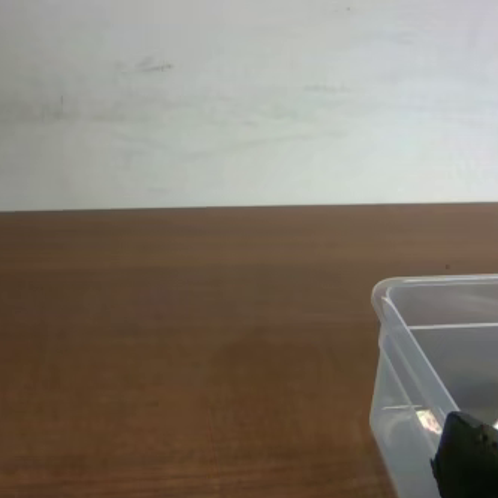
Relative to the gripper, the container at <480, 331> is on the right.
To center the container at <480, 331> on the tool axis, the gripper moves 167 millimetres right and 91 millimetres down.
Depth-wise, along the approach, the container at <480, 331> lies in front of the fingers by 178 millimetres.
